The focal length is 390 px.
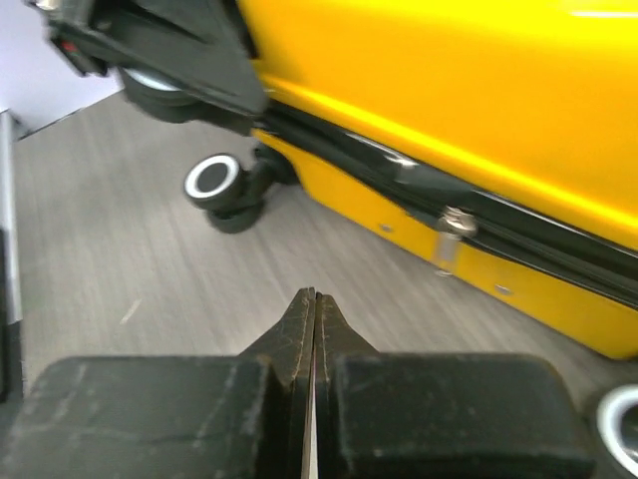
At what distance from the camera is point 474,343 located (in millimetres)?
264

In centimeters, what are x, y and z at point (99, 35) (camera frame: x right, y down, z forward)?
(-9.5, -8.7, 16.5)

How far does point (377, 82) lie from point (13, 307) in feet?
1.25

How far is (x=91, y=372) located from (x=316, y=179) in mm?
277

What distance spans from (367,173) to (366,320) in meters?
0.12

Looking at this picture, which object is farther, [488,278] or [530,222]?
[488,278]

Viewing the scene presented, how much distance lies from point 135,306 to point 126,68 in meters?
0.21

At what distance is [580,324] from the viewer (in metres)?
0.23

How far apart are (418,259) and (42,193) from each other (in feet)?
1.33

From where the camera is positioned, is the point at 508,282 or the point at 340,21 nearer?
the point at 340,21

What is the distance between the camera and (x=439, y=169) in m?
0.20

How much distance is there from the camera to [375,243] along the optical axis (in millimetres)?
314

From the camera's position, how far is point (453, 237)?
0.21 metres

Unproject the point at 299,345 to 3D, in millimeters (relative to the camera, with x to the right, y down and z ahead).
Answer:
(-5, 25, 91)

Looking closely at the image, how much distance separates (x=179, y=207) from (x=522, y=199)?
0.30m

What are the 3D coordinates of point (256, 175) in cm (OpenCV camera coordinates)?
(-5.7, -5.7, 34.8)

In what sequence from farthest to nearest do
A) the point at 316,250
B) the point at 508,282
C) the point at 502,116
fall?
the point at 316,250 → the point at 508,282 → the point at 502,116

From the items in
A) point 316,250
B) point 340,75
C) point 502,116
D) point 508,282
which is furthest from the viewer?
point 316,250

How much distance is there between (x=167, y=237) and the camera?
0.36 metres

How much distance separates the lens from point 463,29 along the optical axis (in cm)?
13.5

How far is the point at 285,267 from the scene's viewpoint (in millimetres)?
321

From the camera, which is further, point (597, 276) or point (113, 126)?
point (113, 126)

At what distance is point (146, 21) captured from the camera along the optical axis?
17.5 cm
